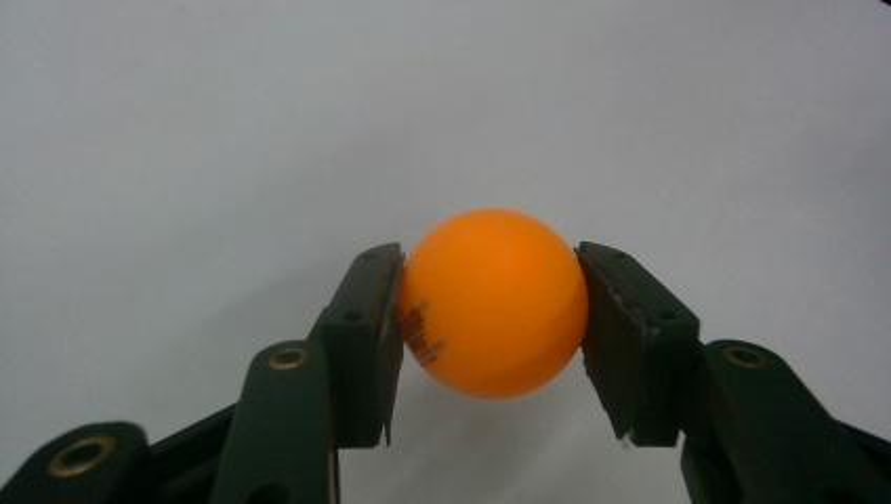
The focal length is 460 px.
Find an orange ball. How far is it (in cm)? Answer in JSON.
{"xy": [492, 290], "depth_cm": 7.0}
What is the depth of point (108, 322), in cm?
14.1
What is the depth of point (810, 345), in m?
0.17
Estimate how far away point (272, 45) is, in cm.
22.0
